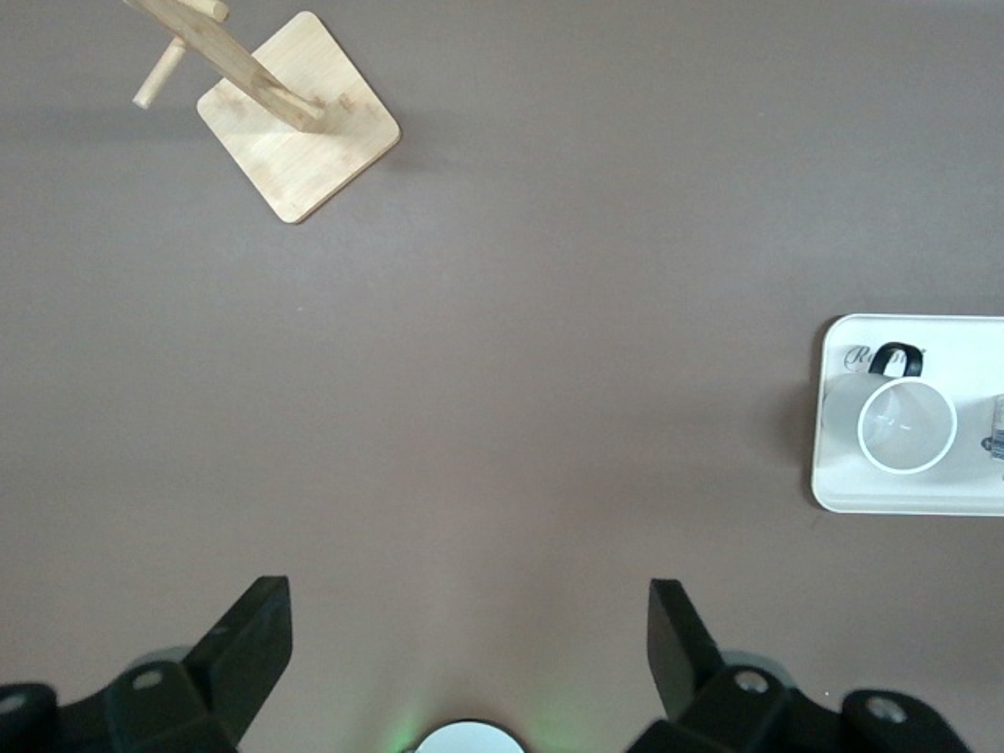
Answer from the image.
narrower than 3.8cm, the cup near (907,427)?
No.

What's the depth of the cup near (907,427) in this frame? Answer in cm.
65.3cm.

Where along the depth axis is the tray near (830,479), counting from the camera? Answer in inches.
26.6in.

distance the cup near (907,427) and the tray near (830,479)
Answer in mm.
96mm.

